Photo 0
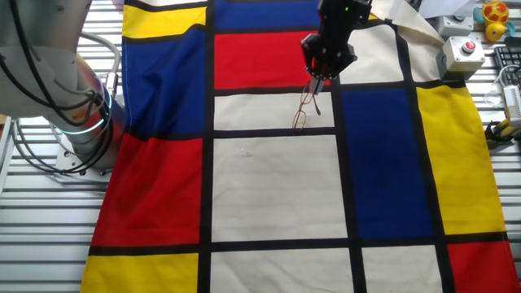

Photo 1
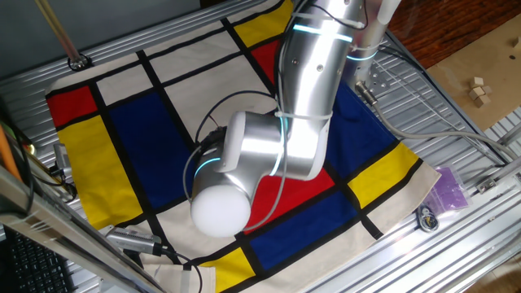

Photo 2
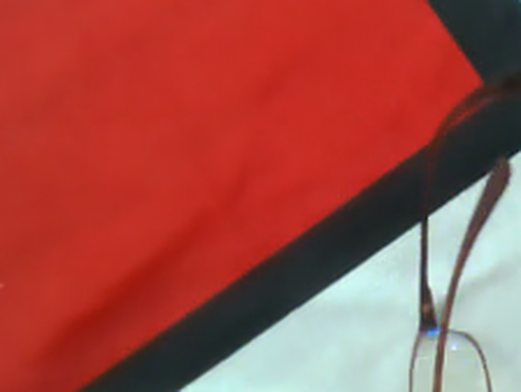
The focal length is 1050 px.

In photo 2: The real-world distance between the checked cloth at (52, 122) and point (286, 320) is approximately 10.9 centimeters.
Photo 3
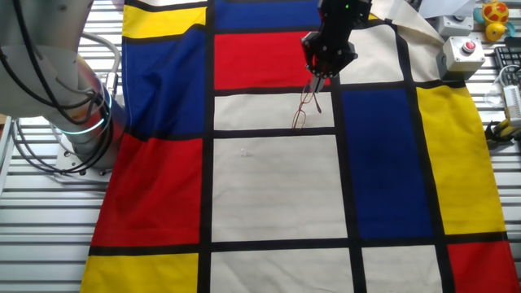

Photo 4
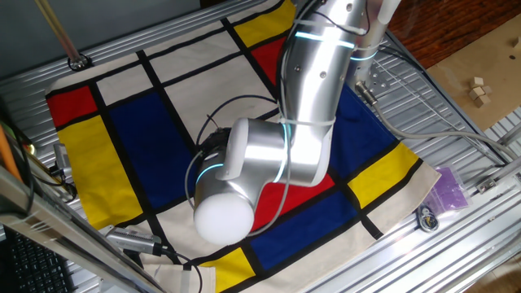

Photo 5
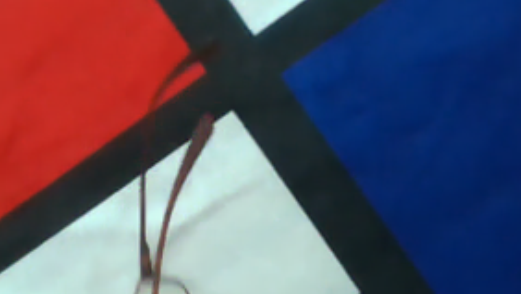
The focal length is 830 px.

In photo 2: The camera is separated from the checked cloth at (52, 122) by 39.2 centimeters.
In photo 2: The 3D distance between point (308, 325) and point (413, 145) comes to 7.2 centimeters.
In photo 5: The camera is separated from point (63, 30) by 40.1 centimeters.
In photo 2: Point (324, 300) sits 36.5 centimeters from the camera.
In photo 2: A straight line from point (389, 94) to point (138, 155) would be 9.1 centimeters long.
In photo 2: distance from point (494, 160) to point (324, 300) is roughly 7.6 centimeters
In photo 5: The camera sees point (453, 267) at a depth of 39.5 centimeters.
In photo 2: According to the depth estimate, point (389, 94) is 36.2 centimeters from the camera.
